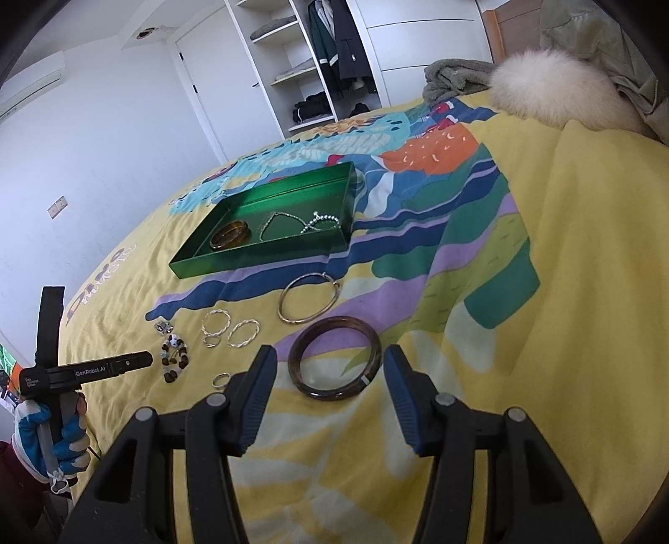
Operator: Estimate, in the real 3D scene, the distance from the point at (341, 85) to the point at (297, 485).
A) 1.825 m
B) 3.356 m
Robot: A
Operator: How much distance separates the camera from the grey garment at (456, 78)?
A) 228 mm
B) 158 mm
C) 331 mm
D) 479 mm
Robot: D
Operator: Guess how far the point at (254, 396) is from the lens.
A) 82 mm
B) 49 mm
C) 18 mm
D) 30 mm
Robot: A
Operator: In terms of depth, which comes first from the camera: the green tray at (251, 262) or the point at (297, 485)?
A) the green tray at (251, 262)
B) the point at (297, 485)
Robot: B
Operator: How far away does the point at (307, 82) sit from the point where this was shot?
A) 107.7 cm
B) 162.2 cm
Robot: B
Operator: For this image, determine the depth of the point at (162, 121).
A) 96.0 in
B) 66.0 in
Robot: B
